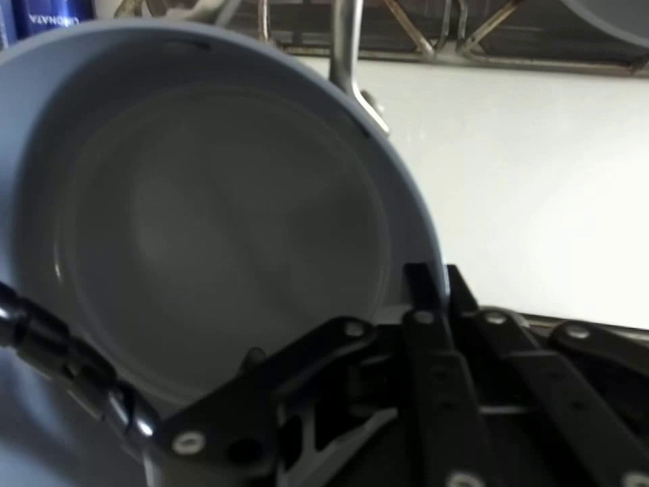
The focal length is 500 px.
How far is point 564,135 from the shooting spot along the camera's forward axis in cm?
31.8

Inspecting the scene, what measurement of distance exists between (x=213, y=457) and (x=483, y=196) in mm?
297

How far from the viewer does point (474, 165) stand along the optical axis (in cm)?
33.6

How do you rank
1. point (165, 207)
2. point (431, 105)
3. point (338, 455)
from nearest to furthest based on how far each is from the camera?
point (338, 455), point (165, 207), point (431, 105)

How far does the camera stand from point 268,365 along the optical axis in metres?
0.106

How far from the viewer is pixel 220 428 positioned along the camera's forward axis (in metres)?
0.088

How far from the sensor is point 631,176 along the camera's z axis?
318 mm

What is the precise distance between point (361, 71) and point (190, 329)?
20.7cm

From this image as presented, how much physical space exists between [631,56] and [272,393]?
1.018 feet

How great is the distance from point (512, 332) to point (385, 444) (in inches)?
1.98

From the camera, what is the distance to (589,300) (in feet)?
1.151

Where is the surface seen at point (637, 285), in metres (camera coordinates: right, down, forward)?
(0.218, 0.029, 0.340)

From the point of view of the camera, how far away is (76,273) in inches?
8.12

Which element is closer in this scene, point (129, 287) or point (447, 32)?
point (129, 287)

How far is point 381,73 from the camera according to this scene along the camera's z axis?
328 mm

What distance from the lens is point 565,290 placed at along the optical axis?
0.352 metres

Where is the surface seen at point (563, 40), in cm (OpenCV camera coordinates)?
(14.5, -12.3, 29.7)

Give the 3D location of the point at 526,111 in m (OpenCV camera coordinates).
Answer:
(0.131, -0.085, 0.318)

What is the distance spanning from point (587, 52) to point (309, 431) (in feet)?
0.966

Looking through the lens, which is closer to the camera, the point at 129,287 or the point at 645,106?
the point at 129,287

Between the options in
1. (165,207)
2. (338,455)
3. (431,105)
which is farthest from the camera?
(431,105)

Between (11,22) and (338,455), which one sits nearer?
(338,455)

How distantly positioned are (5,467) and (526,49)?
0.331 meters
